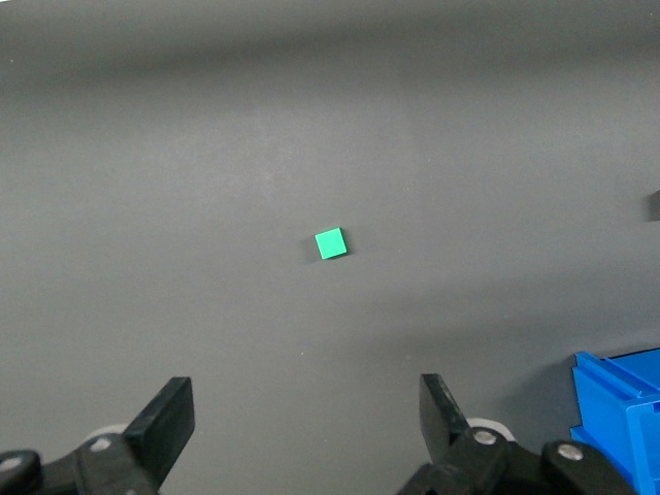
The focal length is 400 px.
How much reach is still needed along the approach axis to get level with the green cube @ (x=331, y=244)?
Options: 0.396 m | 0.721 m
0.396 m
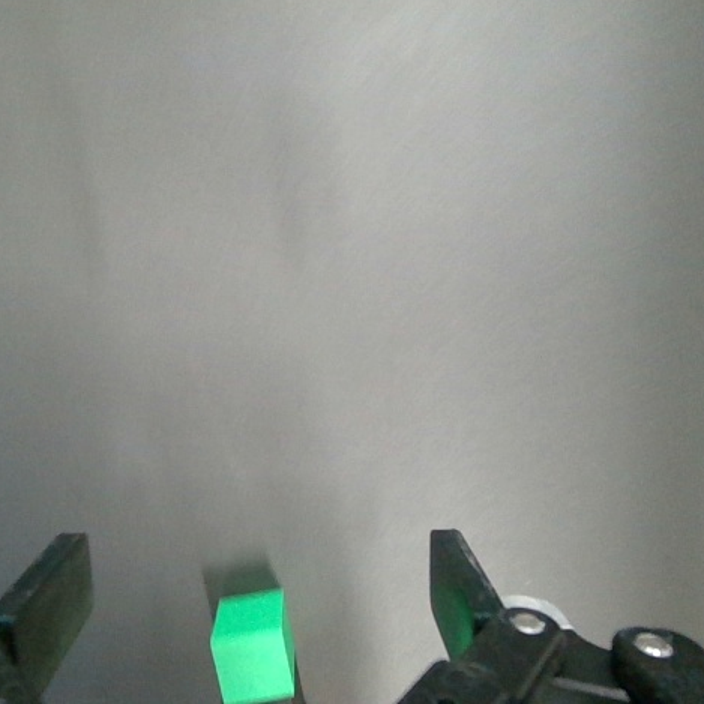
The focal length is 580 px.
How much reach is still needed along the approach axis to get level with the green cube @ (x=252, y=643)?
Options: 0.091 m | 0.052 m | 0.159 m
0.091 m
